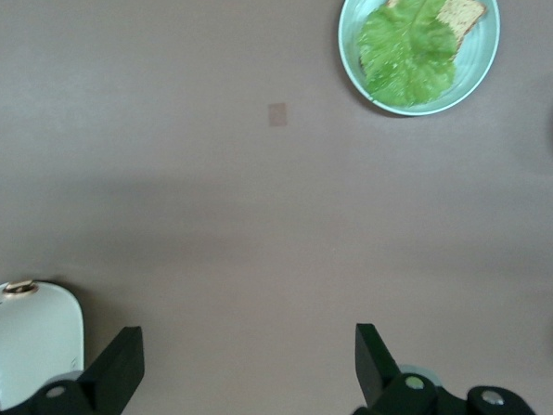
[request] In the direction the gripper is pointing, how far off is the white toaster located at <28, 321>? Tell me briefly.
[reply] Looks like 10.0 inches.
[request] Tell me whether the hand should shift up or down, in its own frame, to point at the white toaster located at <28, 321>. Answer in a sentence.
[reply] Go down.
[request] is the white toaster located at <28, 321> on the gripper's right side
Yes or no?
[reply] no
